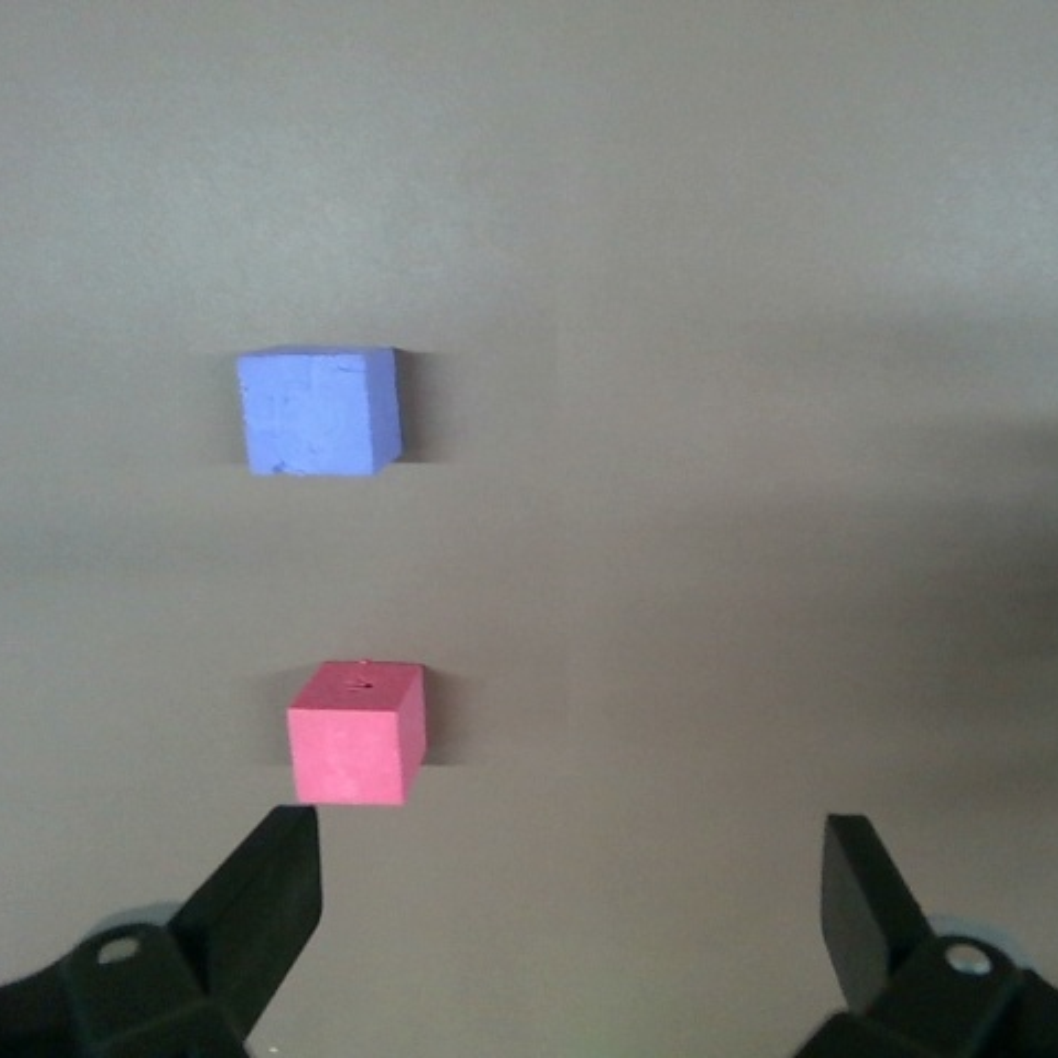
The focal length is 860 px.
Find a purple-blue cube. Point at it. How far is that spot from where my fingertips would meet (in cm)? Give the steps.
Where the fingertips would meet: at (572, 861), depth ~ 16.4 cm
Purple-blue cube: at (318, 406), depth ~ 41.2 cm
Forward = object depth - fingertip depth = 41.2 - 16.4 = 24.8 cm
Right of the fingertips ~ -13.8 cm
Down from the fingertips ~ -12.6 cm
Distance = sqrt(forward**2 + right**2 + down**2) = sqrt(24.8**2 + (-13.8)**2 + (-12.6)**2) = 31.1 cm
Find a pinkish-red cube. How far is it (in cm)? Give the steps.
Pixel: (358, 717)
Edges: (357, 662), (357, 803)
Span in the image = 803 - 662 = 141 px
Real span ~ 8.1 cm
Distance = focal length * real span / span in the image = 860 * 8.1 / 141 = 49.4 cm
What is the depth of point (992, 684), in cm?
52.1
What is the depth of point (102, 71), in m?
0.420
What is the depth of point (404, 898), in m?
0.565
